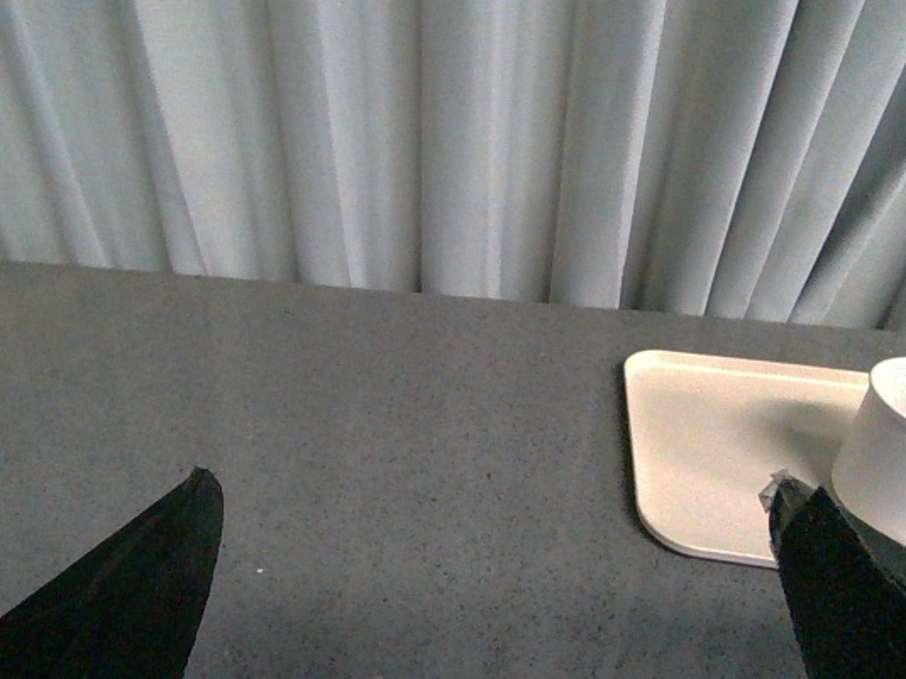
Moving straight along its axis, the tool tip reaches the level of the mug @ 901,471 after 208 mm.
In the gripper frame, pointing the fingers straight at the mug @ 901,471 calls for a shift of 251 mm to the right and 171 mm down.
